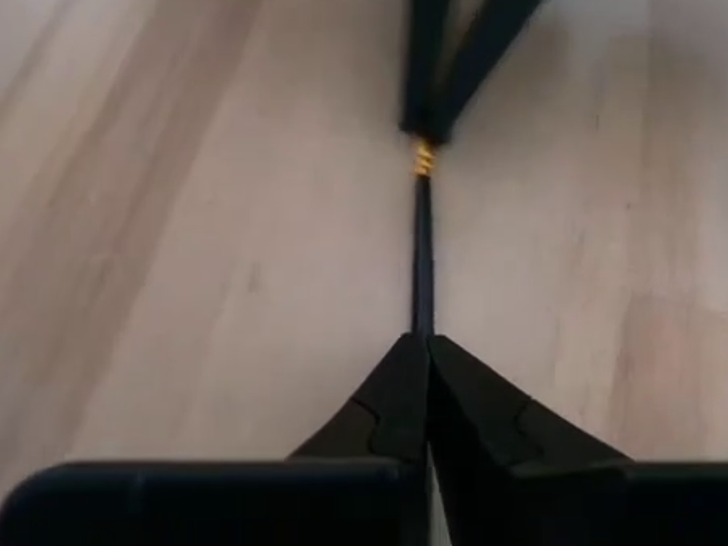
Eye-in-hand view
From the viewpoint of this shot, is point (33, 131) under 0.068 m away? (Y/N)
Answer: N
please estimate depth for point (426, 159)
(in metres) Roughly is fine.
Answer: 0.13
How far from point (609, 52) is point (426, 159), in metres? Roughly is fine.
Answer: 0.06
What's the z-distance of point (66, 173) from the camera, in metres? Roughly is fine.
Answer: 0.12
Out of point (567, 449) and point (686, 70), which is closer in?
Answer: point (567, 449)
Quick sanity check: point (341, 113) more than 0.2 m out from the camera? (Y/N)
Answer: N
